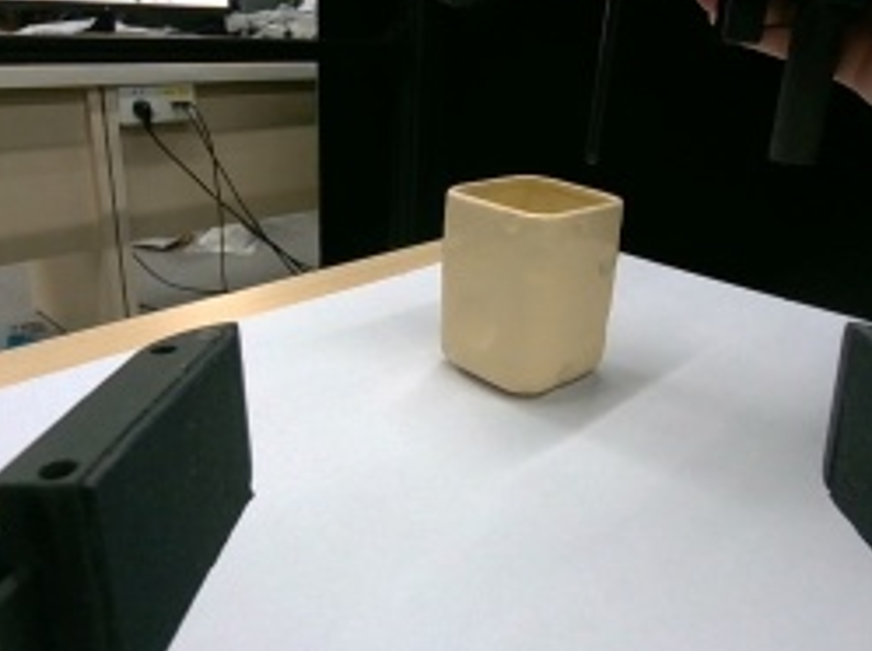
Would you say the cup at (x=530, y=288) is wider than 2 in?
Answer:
Yes.
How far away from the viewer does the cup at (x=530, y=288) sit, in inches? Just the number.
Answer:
16.0
